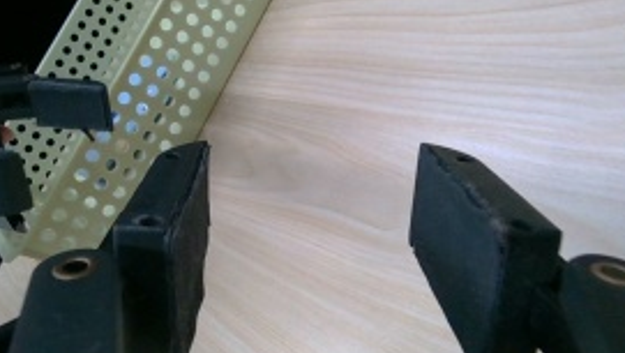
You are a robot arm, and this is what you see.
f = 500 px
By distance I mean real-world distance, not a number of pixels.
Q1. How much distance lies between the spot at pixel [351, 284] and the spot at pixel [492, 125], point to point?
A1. Estimated: 10 cm.

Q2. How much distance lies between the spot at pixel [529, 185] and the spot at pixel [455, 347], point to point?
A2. Estimated: 7 cm.

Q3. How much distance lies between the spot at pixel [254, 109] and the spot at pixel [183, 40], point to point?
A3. Estimated: 7 cm.

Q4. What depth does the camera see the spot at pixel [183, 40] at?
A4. Its depth is about 35 cm.

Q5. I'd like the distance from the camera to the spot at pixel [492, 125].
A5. It's about 23 cm away.

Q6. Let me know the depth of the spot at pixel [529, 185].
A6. Roughly 21 cm from the viewpoint.

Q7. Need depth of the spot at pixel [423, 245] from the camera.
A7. 10 cm from the camera.

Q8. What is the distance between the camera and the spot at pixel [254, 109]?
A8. Approximately 35 cm.

